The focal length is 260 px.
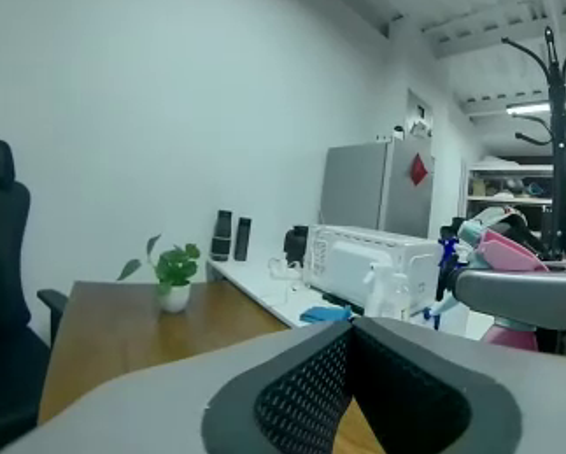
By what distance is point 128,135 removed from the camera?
1.06 m

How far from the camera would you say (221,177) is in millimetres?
1328

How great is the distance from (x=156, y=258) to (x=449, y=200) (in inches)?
124.50

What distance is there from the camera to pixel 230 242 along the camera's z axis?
4.339 ft

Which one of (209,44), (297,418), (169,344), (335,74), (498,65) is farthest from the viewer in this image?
(498,65)

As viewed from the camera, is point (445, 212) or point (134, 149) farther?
point (445, 212)

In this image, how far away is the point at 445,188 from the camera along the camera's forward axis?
9.122 ft

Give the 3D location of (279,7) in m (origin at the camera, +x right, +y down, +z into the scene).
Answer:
(-0.079, -1.315, 1.287)

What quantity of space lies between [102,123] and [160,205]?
43.2cm

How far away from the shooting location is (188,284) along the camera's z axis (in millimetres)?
802

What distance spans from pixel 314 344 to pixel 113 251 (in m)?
1.27

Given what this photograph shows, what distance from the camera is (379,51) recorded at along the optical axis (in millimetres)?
1799

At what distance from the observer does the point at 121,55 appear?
0.95m

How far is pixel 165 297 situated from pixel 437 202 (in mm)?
2874

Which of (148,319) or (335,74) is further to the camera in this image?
(335,74)

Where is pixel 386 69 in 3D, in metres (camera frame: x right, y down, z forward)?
(0.841, -1.327, 1.848)

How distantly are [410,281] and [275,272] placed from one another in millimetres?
572

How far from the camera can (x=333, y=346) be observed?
93mm

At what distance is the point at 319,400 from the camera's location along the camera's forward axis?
3.33 inches

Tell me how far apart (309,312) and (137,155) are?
0.95 metres

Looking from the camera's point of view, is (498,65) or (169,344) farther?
(498,65)

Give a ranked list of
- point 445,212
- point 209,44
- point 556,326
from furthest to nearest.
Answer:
point 445,212 > point 209,44 > point 556,326

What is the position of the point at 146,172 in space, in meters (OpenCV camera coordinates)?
(-0.612, -0.222, 1.132)
